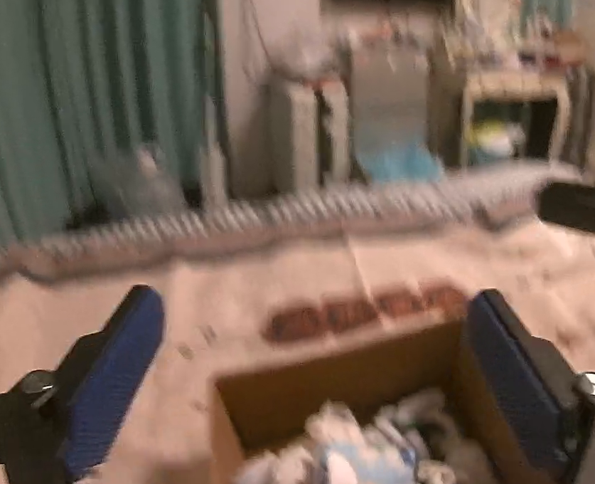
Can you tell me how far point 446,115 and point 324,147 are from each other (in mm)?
749

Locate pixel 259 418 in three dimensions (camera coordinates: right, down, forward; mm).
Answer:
(-34, 157, 368)

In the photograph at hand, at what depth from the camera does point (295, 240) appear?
0.64m

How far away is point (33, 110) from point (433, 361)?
1984 mm

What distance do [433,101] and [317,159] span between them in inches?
30.86

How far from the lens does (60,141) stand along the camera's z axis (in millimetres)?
1986

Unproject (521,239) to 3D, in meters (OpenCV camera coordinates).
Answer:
(0.345, 0.005, 0.618)

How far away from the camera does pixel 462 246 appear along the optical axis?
62.0 cm

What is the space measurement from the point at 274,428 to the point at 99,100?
209.6 centimetres

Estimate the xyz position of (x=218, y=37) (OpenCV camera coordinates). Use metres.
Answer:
(-0.402, -1.004, 1.988)

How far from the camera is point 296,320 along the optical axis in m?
0.52

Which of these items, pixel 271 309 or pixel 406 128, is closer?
pixel 271 309

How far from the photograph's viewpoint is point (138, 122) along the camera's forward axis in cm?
213.5

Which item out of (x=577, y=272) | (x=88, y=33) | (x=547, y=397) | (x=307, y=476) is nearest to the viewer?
(x=547, y=397)

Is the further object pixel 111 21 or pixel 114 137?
pixel 114 137

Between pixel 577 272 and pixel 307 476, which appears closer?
pixel 307 476

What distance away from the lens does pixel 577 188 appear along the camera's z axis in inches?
5.53

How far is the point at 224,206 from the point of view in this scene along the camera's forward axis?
2.27 metres

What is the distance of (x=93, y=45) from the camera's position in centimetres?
185.8

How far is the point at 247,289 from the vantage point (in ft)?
1.87

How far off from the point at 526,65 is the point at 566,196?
2.37 m

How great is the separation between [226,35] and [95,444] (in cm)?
220.6

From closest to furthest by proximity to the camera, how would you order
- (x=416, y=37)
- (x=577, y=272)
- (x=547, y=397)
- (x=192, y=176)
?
(x=547, y=397) < (x=577, y=272) < (x=416, y=37) < (x=192, y=176)
